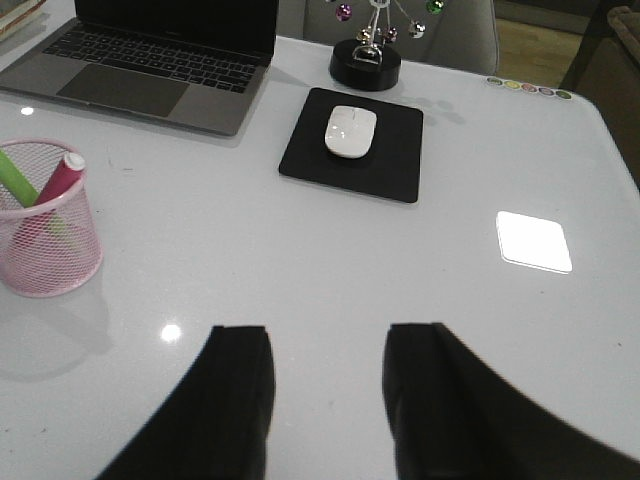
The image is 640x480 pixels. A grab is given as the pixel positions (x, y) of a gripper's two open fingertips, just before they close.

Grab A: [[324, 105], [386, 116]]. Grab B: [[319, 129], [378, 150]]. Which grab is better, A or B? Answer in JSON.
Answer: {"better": "B", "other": "misses"}

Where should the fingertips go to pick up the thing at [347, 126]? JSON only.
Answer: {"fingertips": [[318, 131], [378, 145]]}

